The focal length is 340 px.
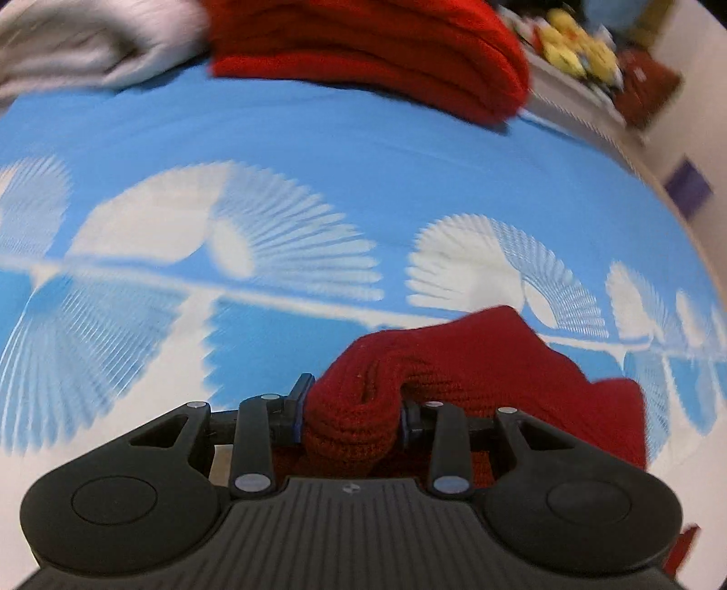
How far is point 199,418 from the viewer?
0.09 metres

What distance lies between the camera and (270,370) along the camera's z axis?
0.708 feet

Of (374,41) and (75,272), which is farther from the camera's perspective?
(374,41)

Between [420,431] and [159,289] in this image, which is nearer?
[420,431]

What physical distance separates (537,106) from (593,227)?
0.56 meters

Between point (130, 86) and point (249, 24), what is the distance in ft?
0.70

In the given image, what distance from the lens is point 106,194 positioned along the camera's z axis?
0.837ft

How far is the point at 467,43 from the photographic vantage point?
38.2 centimetres

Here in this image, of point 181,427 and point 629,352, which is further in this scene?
point 629,352

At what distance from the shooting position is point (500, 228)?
37.4 centimetres

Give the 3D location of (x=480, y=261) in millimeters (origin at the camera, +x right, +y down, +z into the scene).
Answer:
(128, -44, 331)

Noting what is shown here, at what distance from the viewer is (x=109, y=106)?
335 mm

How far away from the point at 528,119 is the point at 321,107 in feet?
1.87

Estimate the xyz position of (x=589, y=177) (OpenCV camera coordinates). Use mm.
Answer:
(535, -290, 597)

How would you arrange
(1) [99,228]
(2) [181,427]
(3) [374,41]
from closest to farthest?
(2) [181,427] → (1) [99,228] → (3) [374,41]

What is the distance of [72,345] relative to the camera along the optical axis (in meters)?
0.18

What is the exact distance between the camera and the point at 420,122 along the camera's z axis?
478mm

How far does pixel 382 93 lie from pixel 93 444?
2.020 feet

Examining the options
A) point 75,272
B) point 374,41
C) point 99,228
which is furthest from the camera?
point 374,41

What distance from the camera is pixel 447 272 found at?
30.7cm

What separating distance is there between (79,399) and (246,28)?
521mm

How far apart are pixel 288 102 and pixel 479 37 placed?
31.3cm

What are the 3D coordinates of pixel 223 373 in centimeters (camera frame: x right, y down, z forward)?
(-8.6, 4.6, 20.5)
